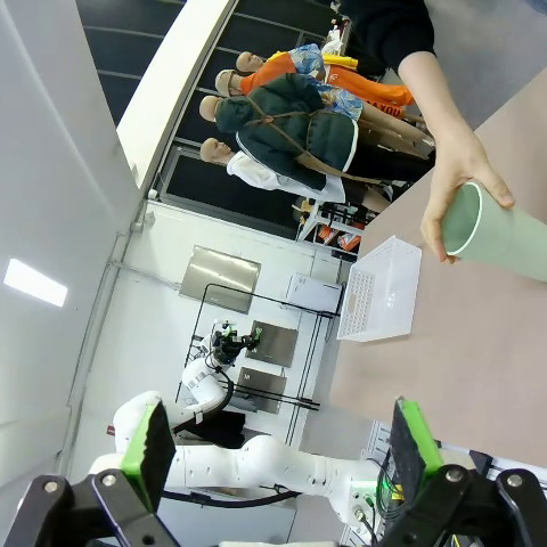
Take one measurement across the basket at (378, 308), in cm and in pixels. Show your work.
Physical size ≈ 22.7 cm
Edge pixels: (373, 338), (388, 239)
Apparent size = sqrt((388 - 373)^2 + (338 - 239)^2) = 100 px
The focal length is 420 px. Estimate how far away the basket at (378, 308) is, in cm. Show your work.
Depth = focal length * physical size / apparent size = 420 * 22.7 / 100 = 95.3 cm
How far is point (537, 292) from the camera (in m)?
0.48
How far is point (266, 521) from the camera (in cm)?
362.3
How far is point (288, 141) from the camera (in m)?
2.12
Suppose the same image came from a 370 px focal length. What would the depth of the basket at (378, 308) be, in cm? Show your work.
Depth = focal length * physical size / apparent size = 370 * 22.7 / 100 = 84.0 cm
